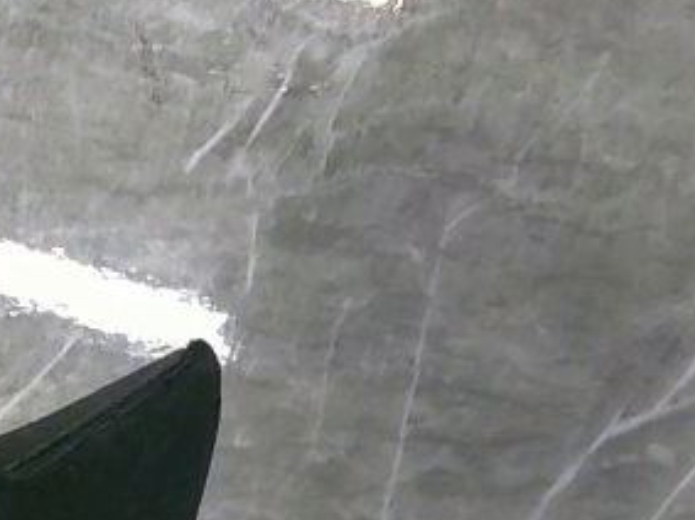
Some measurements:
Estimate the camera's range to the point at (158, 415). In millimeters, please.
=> Approximately 132 millimeters.
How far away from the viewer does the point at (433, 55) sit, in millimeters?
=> Approximately 242 millimeters.
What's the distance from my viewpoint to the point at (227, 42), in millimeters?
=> Approximately 241 millimeters.
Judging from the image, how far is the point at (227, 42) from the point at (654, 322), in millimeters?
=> Approximately 133 millimeters.
